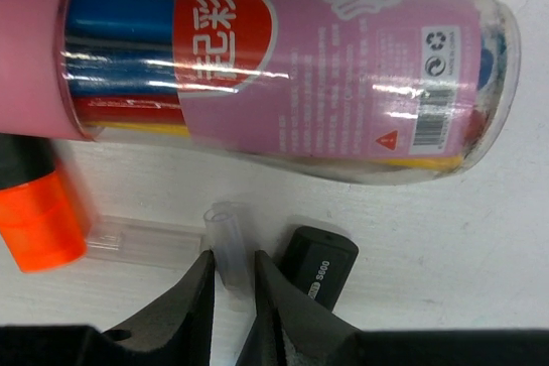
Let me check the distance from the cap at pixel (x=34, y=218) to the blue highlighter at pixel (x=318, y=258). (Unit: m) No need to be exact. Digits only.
0.10
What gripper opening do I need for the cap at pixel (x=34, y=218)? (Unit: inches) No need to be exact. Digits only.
1
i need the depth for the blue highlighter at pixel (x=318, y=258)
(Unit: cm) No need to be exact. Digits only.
14
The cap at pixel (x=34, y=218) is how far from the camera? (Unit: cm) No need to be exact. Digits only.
13
